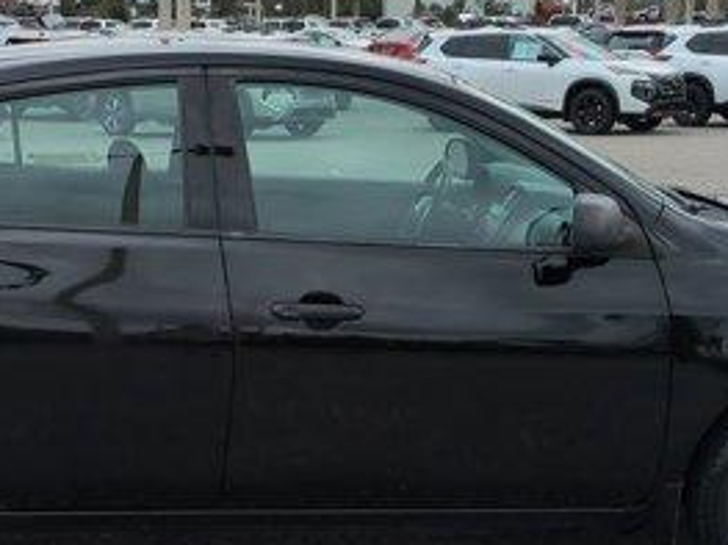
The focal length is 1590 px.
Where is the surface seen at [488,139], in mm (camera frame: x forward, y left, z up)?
(4255, -329, 354)

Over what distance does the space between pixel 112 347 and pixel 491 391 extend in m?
0.98

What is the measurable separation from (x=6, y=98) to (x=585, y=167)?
154 cm

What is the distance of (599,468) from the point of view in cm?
423

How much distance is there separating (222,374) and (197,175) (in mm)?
526

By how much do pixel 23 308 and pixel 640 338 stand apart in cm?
160

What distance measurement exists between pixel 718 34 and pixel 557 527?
77.7 feet

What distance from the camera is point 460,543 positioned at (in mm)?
4866

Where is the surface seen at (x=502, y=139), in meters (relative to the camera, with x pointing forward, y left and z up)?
(4.26, -0.37, 0.35)

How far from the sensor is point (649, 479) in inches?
168

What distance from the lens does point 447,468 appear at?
418 cm

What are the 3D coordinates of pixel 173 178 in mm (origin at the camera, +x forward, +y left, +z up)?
(4119, 499, 246)

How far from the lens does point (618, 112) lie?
78.5ft

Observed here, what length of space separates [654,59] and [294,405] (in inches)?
904

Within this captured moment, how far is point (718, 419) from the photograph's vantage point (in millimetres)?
4271

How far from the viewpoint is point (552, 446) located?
4201 millimetres

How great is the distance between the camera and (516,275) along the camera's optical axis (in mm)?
4170

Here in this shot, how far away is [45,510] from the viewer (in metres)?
4.11
